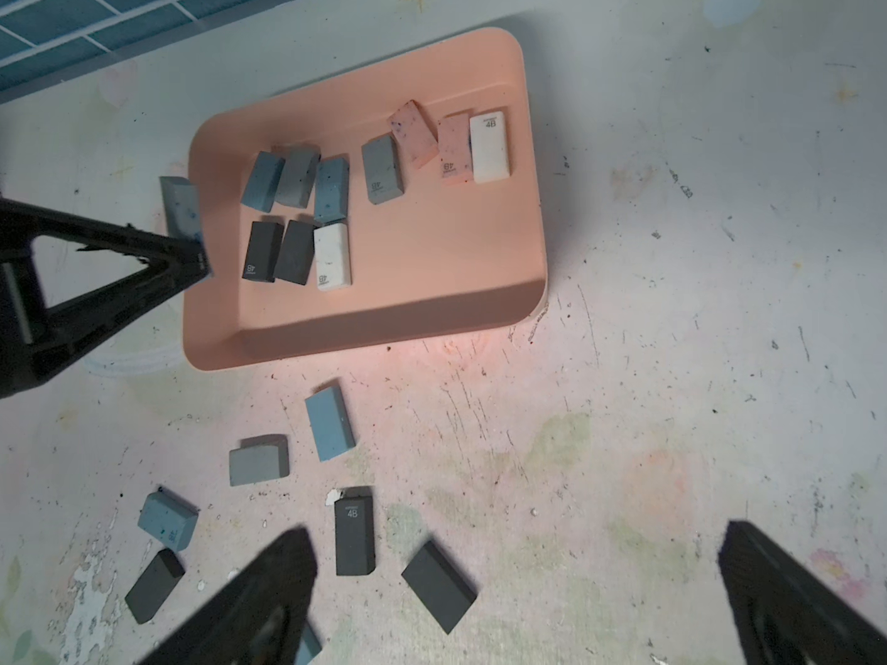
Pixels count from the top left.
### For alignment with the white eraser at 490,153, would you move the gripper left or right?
left

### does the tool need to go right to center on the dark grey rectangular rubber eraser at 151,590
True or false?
false

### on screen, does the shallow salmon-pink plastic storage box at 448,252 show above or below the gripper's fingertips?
above

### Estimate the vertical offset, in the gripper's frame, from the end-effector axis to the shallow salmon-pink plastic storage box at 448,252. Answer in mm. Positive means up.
-23

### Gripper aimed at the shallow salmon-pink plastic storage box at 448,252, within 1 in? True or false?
false

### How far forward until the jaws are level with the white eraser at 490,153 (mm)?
255

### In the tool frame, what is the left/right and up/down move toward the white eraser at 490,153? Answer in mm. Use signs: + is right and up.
[-13, 39]

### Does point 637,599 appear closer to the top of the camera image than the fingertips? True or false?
false

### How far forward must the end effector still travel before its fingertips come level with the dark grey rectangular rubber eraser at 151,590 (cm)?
13.3

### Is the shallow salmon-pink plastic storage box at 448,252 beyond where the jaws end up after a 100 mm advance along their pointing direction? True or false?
true

